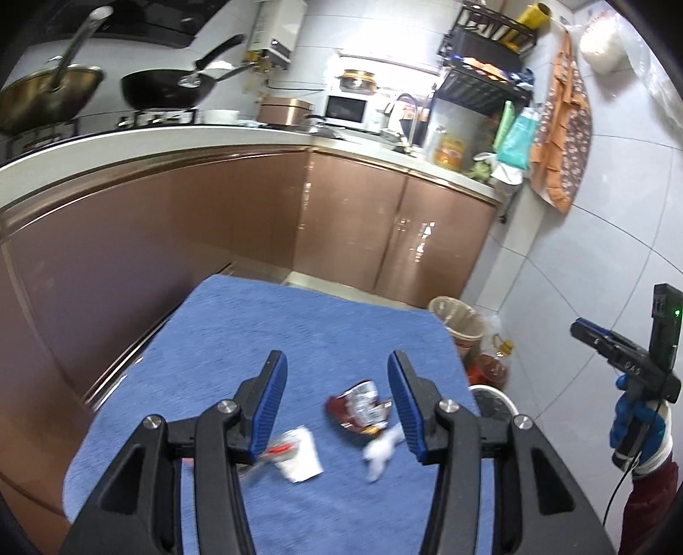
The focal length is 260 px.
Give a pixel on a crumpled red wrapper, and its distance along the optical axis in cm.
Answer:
(359,404), 35.0 cm

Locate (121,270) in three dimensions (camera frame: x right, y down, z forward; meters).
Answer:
(-0.368, -0.030, 0.333)

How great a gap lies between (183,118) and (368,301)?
1205 millimetres

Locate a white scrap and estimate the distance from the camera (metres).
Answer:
(382, 448), 0.285 metres

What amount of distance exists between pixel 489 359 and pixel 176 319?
1.017 m

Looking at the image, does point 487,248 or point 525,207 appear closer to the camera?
point 525,207

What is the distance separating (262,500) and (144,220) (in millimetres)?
465

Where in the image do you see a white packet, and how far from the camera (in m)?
(299,455), 0.274 m

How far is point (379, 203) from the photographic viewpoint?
1143 millimetres

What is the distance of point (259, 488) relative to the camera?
0.233m

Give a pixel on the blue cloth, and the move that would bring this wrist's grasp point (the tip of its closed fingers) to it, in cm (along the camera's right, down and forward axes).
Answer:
(299, 342), offset (-7.0, 6.4, 33.6)

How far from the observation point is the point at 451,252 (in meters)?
1.178

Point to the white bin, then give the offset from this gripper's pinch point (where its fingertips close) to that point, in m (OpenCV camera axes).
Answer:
[495,399], offset (0.514, 0.332, 0.557)

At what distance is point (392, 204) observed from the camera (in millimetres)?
1134

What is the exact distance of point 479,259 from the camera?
114.6cm

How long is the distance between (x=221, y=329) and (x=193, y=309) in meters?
0.086

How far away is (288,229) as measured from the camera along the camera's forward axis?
45.84 inches

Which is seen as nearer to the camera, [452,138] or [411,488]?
[411,488]

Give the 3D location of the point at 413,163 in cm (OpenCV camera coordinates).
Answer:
(32.6, -53.9, 101.7)

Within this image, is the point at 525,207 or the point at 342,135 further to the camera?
the point at 342,135

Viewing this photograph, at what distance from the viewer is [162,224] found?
1.336ft

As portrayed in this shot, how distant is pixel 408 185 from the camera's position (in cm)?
107.4
